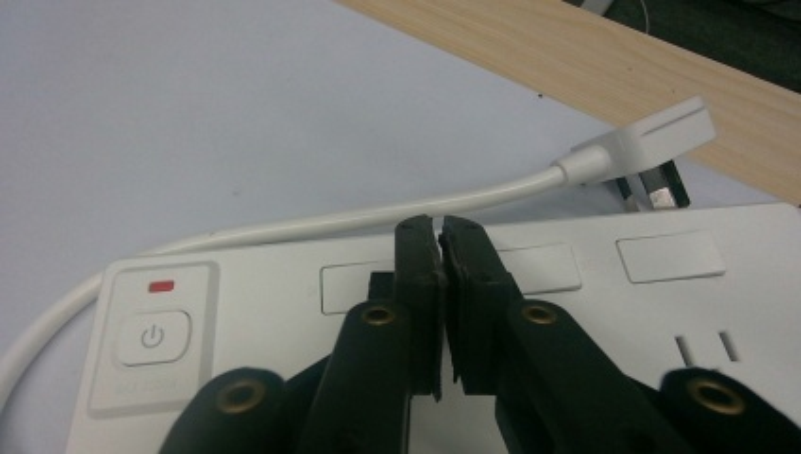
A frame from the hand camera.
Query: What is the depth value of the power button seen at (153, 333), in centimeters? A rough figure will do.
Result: That's 11 centimeters.
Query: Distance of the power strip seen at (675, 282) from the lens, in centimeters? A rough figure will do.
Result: It's 12 centimeters away.
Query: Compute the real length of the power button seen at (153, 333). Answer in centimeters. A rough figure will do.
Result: Roughly 2 centimeters at its longest.
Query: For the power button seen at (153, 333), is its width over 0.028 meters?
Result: No.
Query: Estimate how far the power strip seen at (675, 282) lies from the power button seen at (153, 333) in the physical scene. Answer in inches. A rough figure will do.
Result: approx 6 inches
